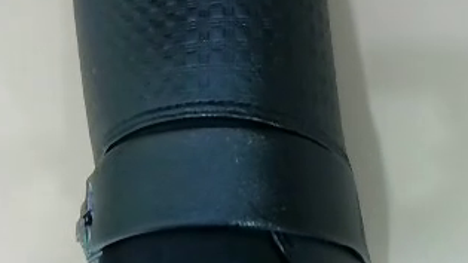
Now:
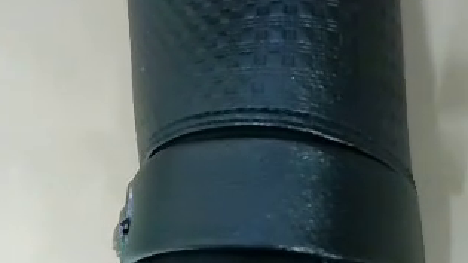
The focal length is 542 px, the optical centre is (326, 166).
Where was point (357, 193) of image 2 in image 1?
[299, 174]
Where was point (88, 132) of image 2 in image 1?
[38, 136]
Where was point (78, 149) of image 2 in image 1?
[29, 153]
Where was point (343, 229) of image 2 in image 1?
[289, 206]
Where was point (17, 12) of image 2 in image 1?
out of view
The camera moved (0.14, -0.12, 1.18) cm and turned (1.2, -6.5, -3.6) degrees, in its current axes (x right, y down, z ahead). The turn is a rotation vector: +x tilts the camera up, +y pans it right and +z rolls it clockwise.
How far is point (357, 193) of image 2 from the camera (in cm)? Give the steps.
Same point in image 1: (299, 174)
Lens distortion: small
Corrected for the turn = (299, 174) rotated by (-1.2, 6.5, 3.6) degrees = (360, 186)
Disparity in y = 186 - 193 = -7 px, too small to triangulate
Estimated depth ~ 10.8 cm
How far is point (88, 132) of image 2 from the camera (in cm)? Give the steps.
Same point in image 1: (38, 136)
Lens distortion: too large to triangulate
Estimated depth ~ 21.0 cm
